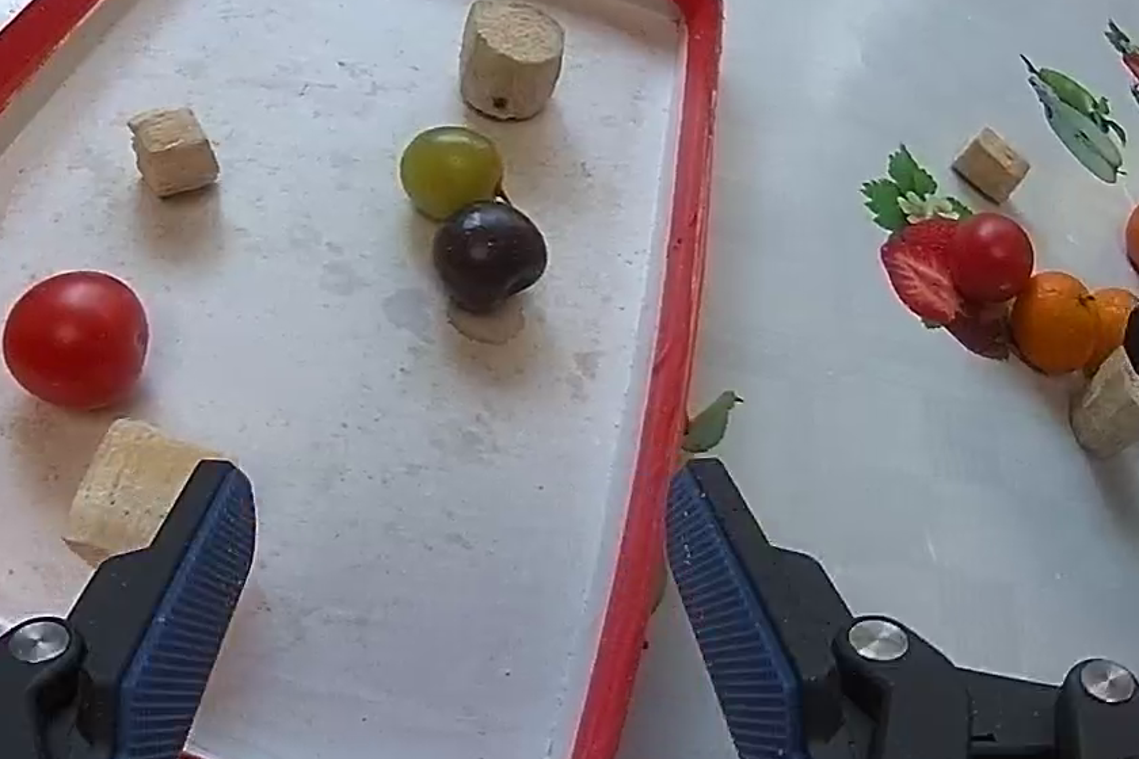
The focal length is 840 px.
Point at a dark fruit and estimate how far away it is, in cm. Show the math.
Pixel: (487, 254)
Edges: (440, 282), (533, 223)
Apparent size = sqrt((533 - 440)**2 + (282 - 223)**2) = 110 px
True size ~ 2.7 cm
Depth = focal length * true size / apparent size = 840 * 2.7 / 110 = 20.6 cm
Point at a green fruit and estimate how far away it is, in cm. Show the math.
Pixel: (449, 168)
Edges: (405, 188), (495, 148)
Apparent size = sqrt((495 - 405)**2 + (188 - 148)**2) = 98 px
True size ~ 2.6 cm
Depth = focal length * true size / apparent size = 840 * 2.6 / 98 = 22.3 cm
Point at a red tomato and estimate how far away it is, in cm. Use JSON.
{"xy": [73, 339], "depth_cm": 16.5}
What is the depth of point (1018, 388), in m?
0.233
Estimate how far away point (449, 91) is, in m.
0.267
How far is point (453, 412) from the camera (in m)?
0.198
